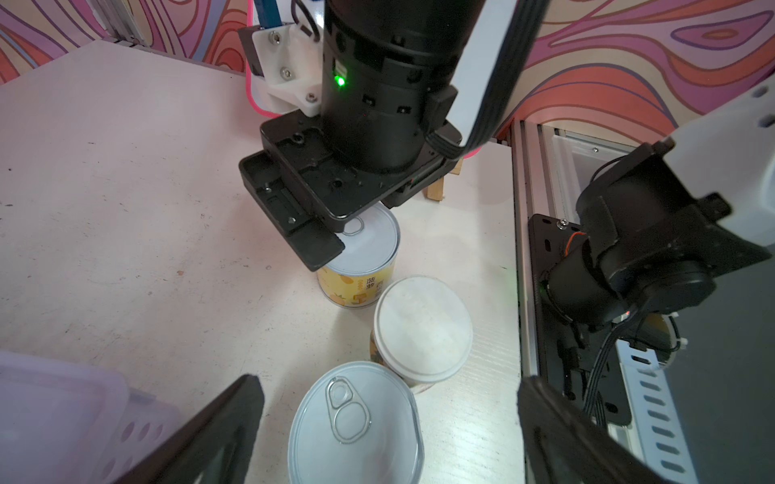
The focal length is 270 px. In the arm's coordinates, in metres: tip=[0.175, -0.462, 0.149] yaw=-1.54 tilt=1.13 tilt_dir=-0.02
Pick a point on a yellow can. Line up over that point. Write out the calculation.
Yellow can: at (353, 279)
Going straight down, the gripper lands at: (375, 417)
Gap right in the image ≈ -0.018 m
Gap up in the image ≈ 0.086 m
Image right, in the arm's axes = (cos(yaw), sin(yaw)) = (cos(-1.54), sin(-1.54)) = (0.031, -1.000)
Image up, in the arm's axes = (-sin(yaw), cos(yaw)) = (1.000, 0.031)
Move = gap right · image right + gap up · image up = -0.018 · (0.031, -1.000) + 0.086 · (1.000, 0.031) = (0.085, 0.021) m
Target = tip + move = (0.175, -0.462) + (0.085, 0.021) = (0.260, -0.441) m
Length of the move = √(0.085² + 0.021²) = 0.088 m
Lined up before the move (within 0.02 m)? 0.088 ≥ 0.02, so no
